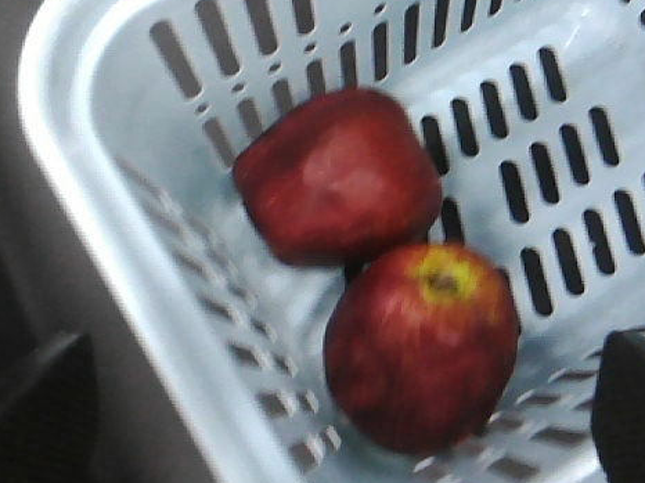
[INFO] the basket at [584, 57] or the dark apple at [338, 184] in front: dark apple
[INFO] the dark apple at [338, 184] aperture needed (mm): 77
